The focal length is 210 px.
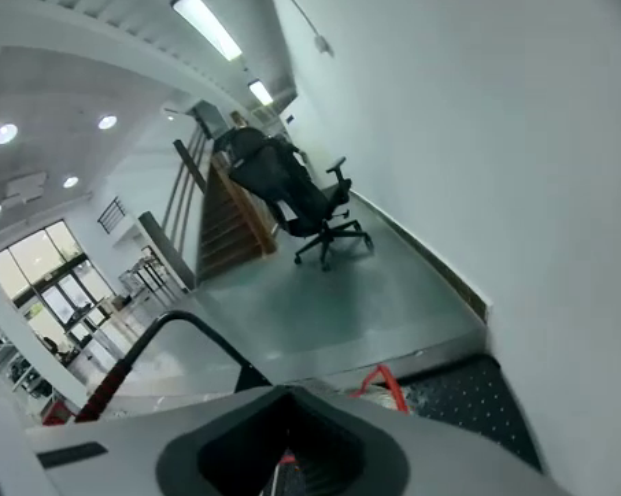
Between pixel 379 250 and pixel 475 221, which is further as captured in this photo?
pixel 379 250

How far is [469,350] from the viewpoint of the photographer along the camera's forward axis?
25.01 inches

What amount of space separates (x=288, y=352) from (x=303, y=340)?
9.8cm

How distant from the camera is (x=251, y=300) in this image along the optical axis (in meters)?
1.60

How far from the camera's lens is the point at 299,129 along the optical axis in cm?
397.4

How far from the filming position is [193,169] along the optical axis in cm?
406.0

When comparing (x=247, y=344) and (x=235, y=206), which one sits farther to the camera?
(x=235, y=206)

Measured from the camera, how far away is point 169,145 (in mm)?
3704

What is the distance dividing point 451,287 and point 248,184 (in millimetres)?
1301

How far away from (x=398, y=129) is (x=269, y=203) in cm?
93.2

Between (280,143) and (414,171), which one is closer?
(414,171)

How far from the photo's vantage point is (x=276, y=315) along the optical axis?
4.145 ft

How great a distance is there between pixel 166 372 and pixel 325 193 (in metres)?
1.78

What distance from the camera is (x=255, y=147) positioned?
3.721ft

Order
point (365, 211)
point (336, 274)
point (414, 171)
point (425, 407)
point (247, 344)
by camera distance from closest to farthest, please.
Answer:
point (425, 407) < point (414, 171) < point (247, 344) < point (336, 274) < point (365, 211)

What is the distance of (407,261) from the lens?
1.20 meters

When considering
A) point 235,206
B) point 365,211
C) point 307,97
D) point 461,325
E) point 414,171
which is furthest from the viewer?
point 235,206

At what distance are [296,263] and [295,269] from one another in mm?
85

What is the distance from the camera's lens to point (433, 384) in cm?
62.3

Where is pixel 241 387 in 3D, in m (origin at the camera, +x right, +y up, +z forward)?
(-0.208, -0.422, 0.525)

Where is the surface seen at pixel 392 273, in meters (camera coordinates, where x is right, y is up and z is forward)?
(0.470, -0.133, 1.158)

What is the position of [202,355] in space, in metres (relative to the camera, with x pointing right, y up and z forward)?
(-0.744, -0.719, 1.184)

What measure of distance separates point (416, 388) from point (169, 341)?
6.663ft
